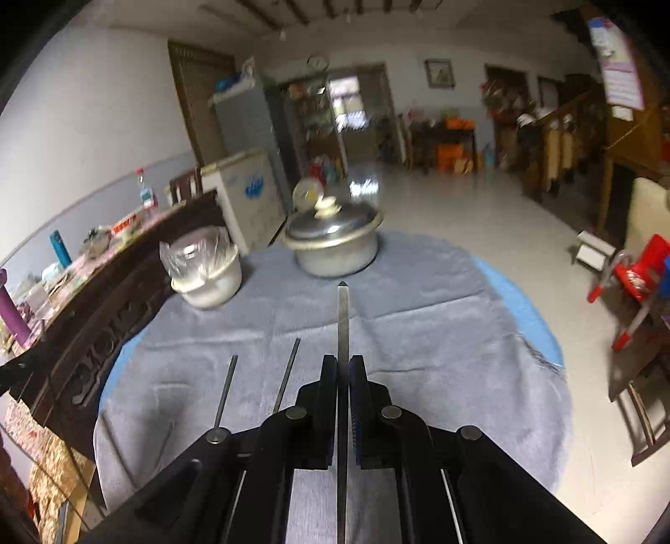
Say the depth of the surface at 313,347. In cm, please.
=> Estimated at 39 cm.
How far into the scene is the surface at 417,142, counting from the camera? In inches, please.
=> Around 138 in.
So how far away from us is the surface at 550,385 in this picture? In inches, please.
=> Estimated at 9 in.
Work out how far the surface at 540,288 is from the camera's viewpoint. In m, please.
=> Its depth is about 1.16 m.
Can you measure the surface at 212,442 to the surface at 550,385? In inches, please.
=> Looks like 14 in.
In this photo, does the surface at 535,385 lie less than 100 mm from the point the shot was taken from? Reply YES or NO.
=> NO
